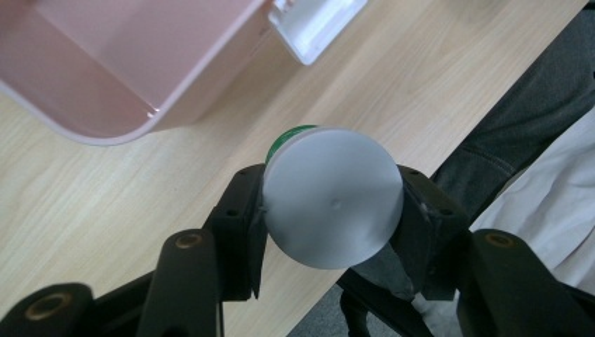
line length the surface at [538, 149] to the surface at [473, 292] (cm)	38.9
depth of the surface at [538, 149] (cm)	36.1
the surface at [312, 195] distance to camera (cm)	8.5
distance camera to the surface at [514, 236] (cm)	6.9
